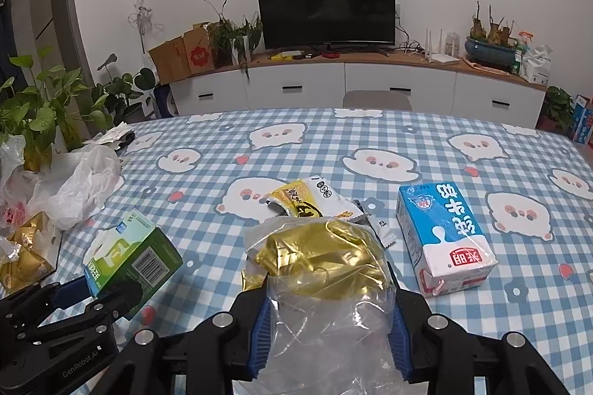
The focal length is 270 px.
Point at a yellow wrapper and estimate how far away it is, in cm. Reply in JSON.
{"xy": [335, 259], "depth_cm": 9.4}
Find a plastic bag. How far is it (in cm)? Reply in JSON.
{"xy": [330, 373], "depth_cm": 8.4}
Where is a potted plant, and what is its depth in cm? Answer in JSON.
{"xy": [556, 111], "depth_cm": 113.9}
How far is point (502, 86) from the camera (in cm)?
112.5
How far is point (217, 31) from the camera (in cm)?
116.2
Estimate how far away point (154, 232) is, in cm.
16.5
